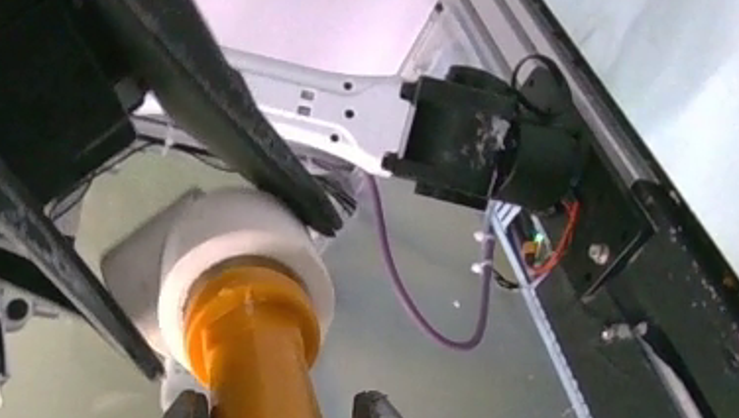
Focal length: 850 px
The additional distance from the camera to point 447,14, beyond point 293,226, is 69.0 cm.
The estimated depth of point 407,203 from the camera is 85.9 cm.
Between point 651,356 and point 126,48, the one that lies farther from the camera is point 651,356.
Point 586,212 has a depth from the camera of 61.3 cm.
Along the camera's viewing axis, point 732,358 is 48.9 cm out.
